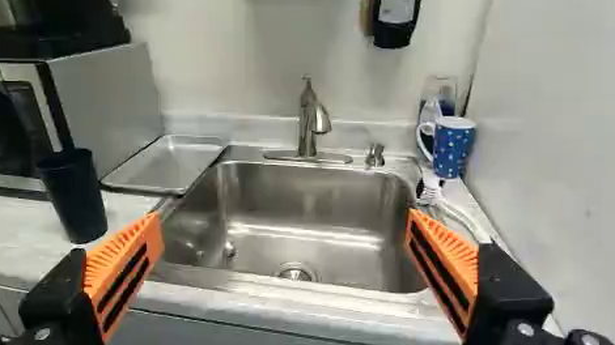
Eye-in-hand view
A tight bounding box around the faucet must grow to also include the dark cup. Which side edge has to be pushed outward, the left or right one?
left

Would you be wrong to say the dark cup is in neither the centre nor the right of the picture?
no

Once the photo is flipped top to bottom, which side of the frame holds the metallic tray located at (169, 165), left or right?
left

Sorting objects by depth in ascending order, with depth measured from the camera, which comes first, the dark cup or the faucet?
the dark cup

